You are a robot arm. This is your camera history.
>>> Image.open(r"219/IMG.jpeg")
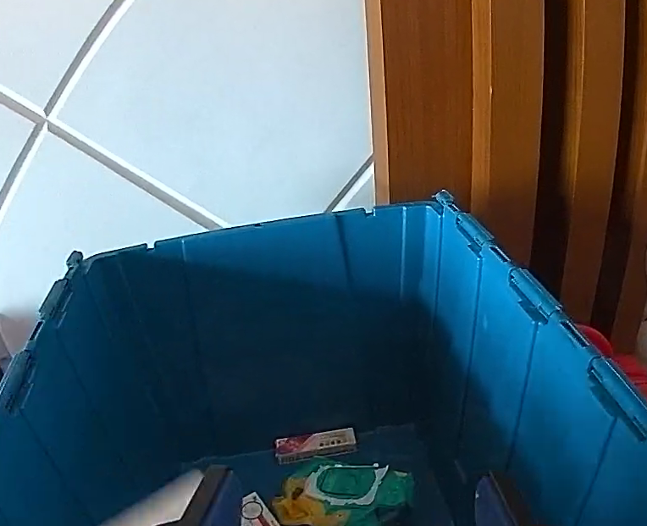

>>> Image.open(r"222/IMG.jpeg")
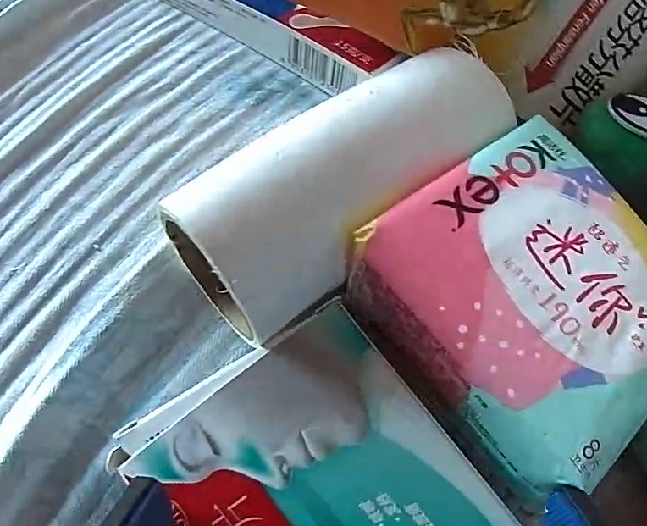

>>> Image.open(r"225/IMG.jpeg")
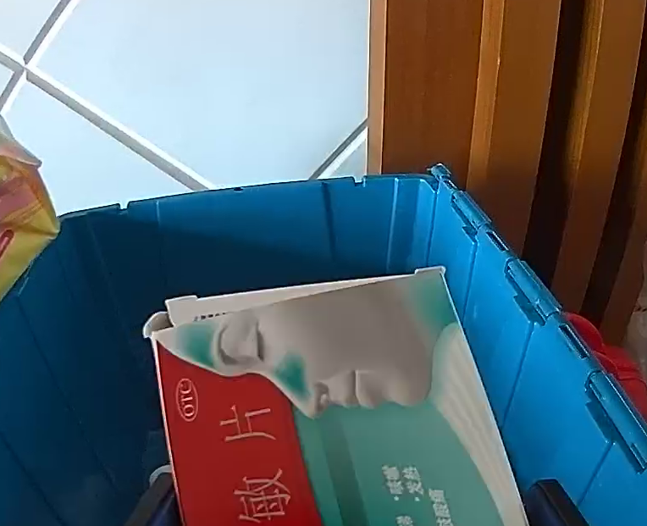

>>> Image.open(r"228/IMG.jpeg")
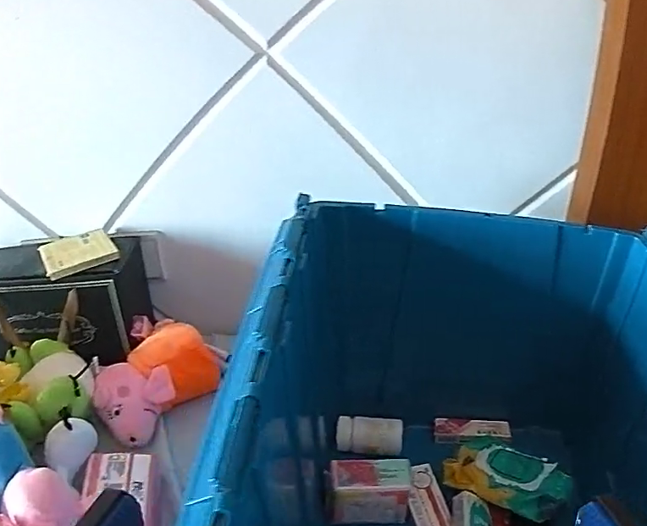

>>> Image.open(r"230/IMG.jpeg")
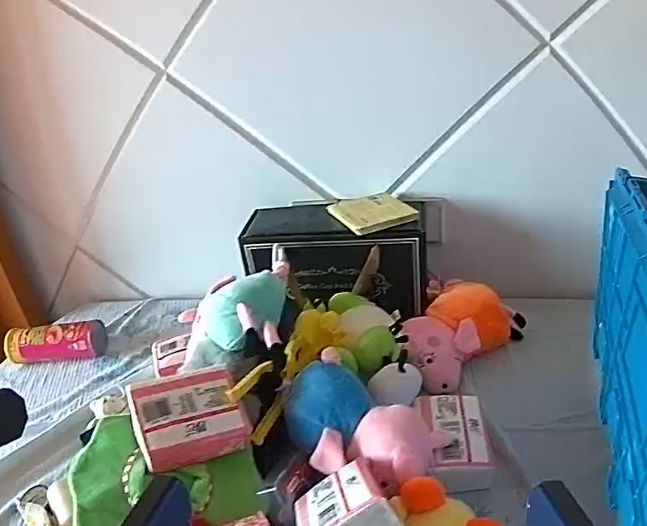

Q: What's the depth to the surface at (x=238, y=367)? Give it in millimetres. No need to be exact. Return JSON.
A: {"answer_mm": 600}
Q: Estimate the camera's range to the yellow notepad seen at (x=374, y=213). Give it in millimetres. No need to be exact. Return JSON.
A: {"answer_mm": 783}
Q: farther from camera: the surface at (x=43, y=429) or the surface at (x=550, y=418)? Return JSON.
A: {"answer": "surface at (x=43, y=429)"}
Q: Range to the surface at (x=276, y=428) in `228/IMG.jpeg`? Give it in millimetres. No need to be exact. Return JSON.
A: {"answer_mm": 313}
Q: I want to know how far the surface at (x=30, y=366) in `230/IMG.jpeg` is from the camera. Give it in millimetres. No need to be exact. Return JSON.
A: {"answer_mm": 892}
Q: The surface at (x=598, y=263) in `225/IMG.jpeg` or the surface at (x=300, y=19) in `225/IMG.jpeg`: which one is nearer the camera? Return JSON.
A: {"answer": "surface at (x=300, y=19) in `225/IMG.jpeg`"}
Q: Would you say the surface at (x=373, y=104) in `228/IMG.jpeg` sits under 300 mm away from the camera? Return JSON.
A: {"answer": false}
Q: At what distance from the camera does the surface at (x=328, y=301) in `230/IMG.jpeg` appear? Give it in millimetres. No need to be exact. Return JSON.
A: {"answer_mm": 820}
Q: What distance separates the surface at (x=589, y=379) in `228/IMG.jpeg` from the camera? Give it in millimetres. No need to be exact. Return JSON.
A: {"answer_mm": 587}
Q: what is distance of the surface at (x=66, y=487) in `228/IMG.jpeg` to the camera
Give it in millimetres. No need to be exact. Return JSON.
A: {"answer_mm": 449}
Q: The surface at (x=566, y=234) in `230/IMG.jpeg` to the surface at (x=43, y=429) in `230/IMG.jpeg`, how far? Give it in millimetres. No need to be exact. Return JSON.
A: {"answer_mm": 933}
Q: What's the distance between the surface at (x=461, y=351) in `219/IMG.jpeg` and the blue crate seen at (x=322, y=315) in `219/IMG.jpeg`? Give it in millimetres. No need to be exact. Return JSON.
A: {"answer_mm": 168}
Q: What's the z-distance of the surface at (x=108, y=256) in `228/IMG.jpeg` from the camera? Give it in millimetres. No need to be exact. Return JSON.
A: {"answer_mm": 685}
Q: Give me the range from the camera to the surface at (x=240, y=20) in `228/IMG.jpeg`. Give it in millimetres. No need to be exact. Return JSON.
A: {"answer_mm": 634}
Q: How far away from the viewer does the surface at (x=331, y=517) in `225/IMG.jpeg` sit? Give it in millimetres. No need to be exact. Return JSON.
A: {"answer_mm": 95}
